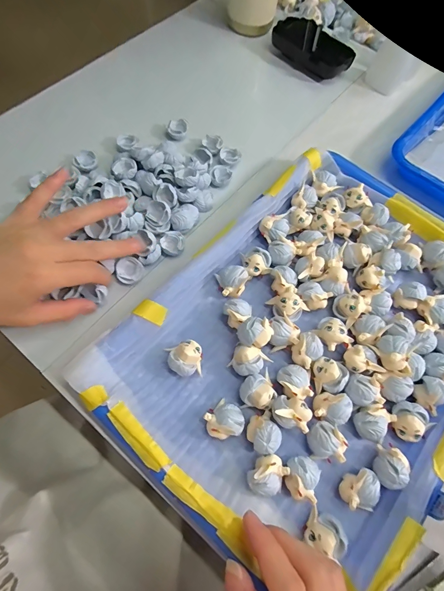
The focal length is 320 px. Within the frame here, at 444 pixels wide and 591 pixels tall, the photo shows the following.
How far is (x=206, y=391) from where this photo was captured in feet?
0.866

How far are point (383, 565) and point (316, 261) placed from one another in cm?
21.9

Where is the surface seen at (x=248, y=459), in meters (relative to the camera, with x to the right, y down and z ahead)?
(0.020, 0.125, 0.244)

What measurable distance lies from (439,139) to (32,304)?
0.465 metres

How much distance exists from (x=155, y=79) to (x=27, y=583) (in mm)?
602

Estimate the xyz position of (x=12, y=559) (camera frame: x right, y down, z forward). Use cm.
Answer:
(-13.5, 17.1, 20.8)

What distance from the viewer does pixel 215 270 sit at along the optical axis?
29.8 centimetres

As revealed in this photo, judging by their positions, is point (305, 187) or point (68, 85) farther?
point (68, 85)

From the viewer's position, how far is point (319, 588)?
16.8cm

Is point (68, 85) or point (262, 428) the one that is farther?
point (68, 85)

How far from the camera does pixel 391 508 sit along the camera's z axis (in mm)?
225

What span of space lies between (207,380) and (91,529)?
162 mm

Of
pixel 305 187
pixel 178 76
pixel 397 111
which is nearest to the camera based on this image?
pixel 305 187

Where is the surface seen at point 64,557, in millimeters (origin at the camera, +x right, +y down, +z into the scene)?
(-121, 201, 247)

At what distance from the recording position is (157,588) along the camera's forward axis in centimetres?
26.4

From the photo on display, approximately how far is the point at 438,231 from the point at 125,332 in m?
0.303

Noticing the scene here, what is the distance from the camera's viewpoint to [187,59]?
502mm

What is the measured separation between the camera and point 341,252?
298mm

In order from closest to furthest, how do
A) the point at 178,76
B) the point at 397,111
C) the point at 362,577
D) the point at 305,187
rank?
the point at 362,577 → the point at 305,187 → the point at 397,111 → the point at 178,76

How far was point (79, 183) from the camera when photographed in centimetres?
31.8

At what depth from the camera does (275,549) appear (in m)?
0.176

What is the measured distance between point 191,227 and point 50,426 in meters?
0.275

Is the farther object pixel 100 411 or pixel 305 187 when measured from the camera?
pixel 305 187
